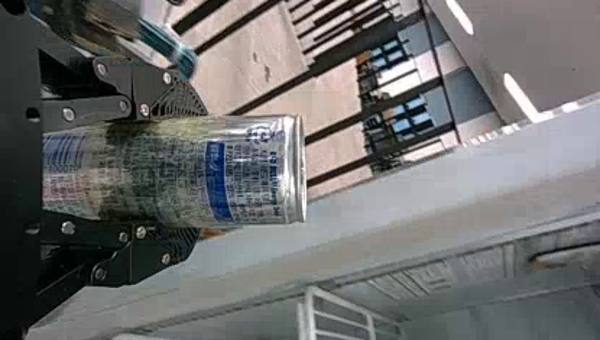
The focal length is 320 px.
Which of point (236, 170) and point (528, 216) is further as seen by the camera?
point (528, 216)

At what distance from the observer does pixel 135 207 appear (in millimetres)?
143

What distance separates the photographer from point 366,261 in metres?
0.274

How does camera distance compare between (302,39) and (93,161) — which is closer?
(93,161)

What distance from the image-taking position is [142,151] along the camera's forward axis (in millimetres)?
141

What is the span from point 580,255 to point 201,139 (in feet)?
1.177

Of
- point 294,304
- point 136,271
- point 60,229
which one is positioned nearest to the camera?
point 60,229

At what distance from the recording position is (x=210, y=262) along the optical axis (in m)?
0.294

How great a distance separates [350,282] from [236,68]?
143.4 centimetres

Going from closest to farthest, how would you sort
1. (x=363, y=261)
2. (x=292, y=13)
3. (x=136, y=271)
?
(x=136, y=271)
(x=363, y=261)
(x=292, y=13)

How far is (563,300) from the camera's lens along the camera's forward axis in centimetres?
44.0

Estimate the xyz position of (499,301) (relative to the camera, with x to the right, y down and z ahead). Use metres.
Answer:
(0.303, 0.200, 0.468)

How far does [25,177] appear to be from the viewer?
80mm

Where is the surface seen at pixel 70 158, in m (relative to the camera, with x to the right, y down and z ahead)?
(-0.104, -0.005, 0.143)

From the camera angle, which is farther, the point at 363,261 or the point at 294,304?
the point at 294,304

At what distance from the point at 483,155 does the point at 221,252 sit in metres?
0.230

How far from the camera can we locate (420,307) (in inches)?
18.11

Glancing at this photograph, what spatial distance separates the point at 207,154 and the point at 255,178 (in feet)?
0.078

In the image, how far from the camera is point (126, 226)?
126 millimetres

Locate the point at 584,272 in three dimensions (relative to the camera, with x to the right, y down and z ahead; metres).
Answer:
(0.348, 0.126, 0.375)

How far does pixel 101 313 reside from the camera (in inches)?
13.81

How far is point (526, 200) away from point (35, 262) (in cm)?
25.1

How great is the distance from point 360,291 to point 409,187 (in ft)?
0.583
